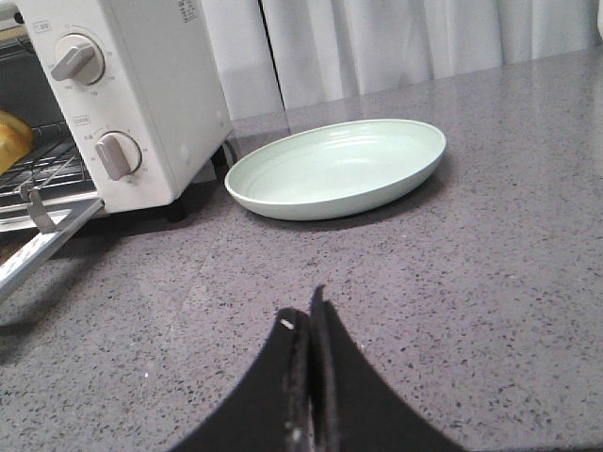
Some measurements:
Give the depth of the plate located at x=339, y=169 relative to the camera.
Estimated at 44.8 centimeters.
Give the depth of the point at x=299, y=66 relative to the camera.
Estimated at 72.1 centimeters.
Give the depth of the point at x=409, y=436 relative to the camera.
Estimated at 6.3 centimeters.
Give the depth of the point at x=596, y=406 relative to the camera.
Estimated at 17.6 centimeters.
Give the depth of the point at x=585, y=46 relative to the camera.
Estimated at 68.0 centimeters.
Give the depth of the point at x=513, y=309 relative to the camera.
Estimated at 23.3 centimeters.
